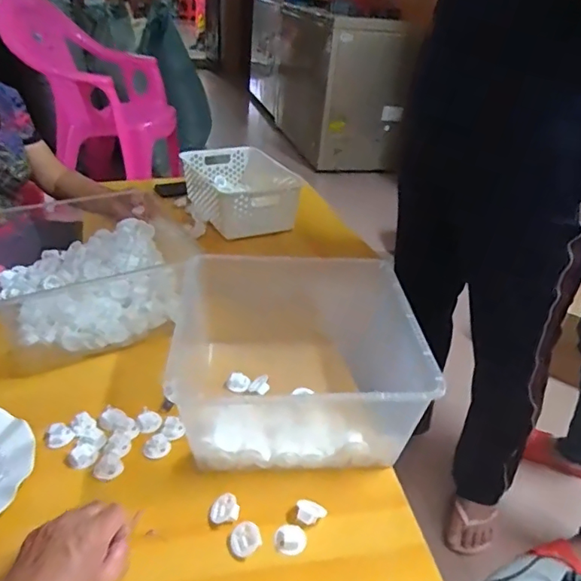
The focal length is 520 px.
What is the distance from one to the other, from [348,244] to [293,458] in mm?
709

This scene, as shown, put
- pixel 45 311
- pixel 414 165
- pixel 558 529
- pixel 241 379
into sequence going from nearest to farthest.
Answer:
pixel 241 379 → pixel 45 311 → pixel 414 165 → pixel 558 529

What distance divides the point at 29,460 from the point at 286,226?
731 millimetres

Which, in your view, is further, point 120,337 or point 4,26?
point 4,26

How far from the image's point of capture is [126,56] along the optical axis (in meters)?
2.508

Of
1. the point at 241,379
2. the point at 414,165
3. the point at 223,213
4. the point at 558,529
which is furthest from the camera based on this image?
the point at 558,529

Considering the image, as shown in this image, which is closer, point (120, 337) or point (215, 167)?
point (120, 337)

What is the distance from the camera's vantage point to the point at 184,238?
3.358 feet

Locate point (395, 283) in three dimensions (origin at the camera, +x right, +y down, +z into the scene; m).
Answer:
(0.147, -0.010, 0.733)

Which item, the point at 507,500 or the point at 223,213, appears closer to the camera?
the point at 223,213

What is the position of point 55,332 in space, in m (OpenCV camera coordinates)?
(-0.359, 0.064, 0.798)

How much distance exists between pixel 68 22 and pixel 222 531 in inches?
99.89

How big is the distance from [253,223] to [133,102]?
1.622 m

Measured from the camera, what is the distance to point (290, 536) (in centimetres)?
54.9

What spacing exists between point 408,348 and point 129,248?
1.735 ft

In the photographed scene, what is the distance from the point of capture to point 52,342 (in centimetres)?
78.2

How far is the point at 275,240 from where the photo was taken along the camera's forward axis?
117.8 cm

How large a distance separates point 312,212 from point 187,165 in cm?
34.6

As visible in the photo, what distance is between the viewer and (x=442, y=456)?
124.6 cm

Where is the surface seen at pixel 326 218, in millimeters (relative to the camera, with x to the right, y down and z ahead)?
(82, -166, 1205)

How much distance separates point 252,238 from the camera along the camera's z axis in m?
1.148

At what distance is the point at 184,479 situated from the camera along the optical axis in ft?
2.022

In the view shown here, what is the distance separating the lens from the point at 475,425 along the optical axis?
3.677 feet
